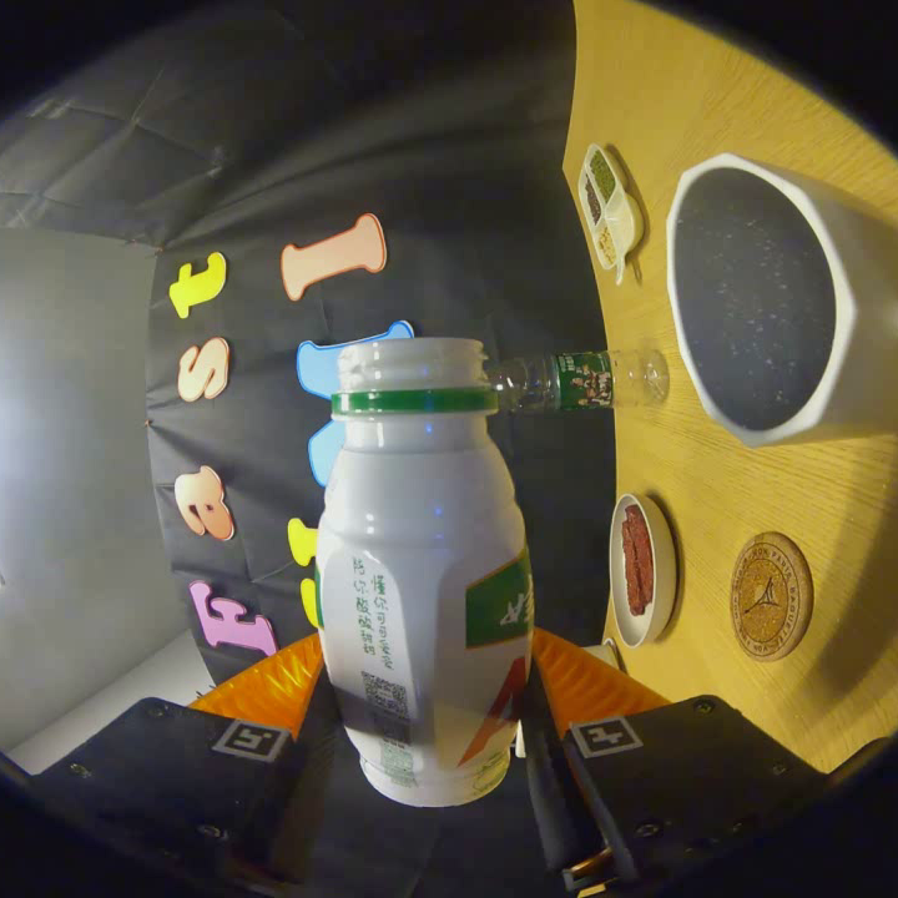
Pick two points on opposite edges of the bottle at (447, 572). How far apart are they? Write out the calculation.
True span ≈ 4.9 cm
Opposite edges: (318, 572), (529, 572)
Span in the image = 529 - 318 = 211 px
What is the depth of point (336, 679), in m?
0.096
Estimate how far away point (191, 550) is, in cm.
112.9
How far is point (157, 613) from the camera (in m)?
1.632
